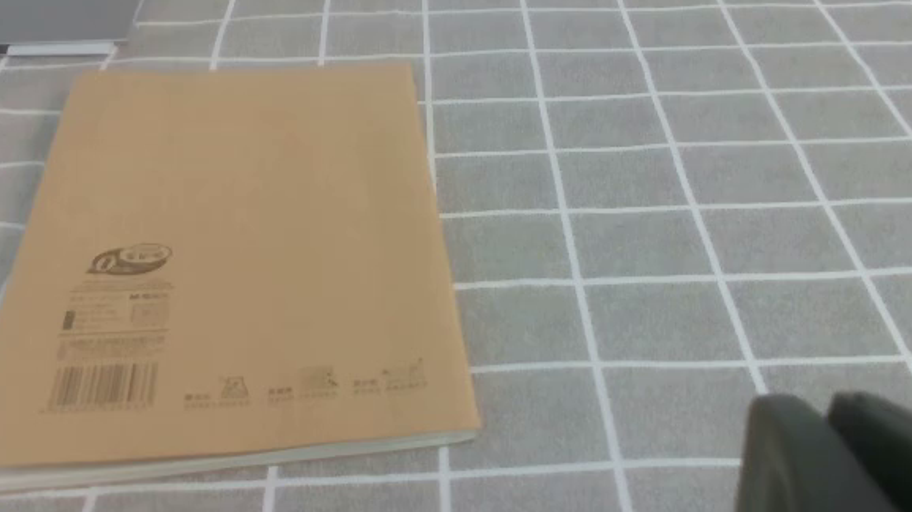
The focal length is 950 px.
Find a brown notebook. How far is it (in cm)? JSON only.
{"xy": [241, 253], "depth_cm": 34.5}
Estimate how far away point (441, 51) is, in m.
0.47
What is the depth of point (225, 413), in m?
0.29
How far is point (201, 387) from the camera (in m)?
0.30
